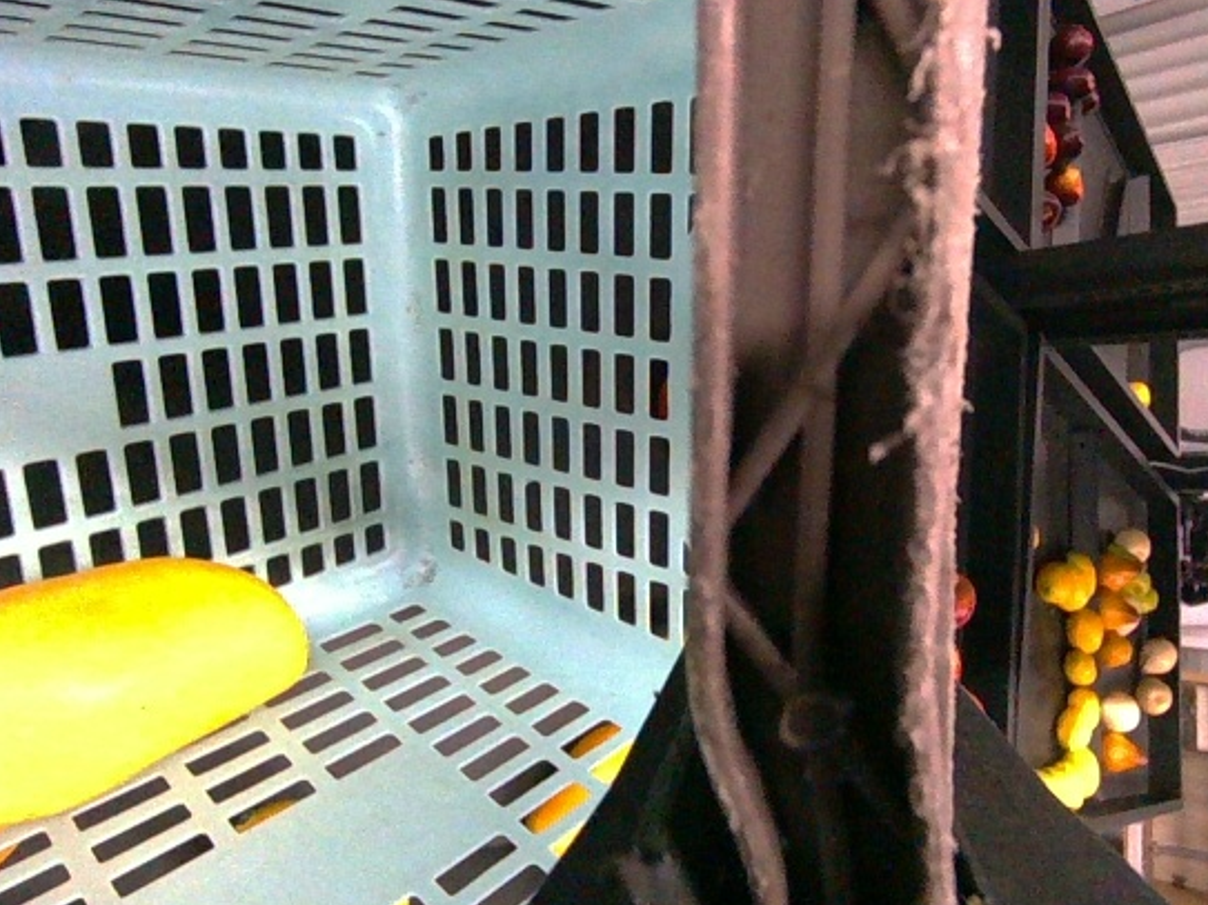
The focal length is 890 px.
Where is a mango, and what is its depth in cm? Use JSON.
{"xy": [132, 677], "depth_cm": 25.1}
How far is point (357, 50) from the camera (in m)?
0.270
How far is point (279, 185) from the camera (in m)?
0.310
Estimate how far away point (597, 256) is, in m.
0.291
